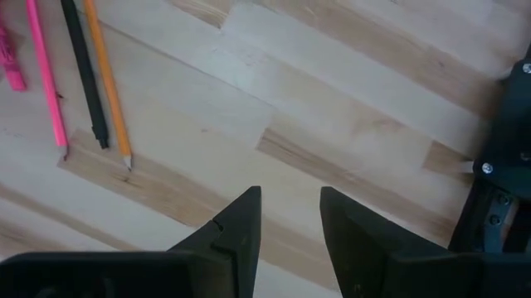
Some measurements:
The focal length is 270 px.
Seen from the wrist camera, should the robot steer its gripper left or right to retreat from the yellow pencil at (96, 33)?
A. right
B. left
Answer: A. right
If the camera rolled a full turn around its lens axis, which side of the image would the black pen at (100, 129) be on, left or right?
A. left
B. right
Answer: A. left
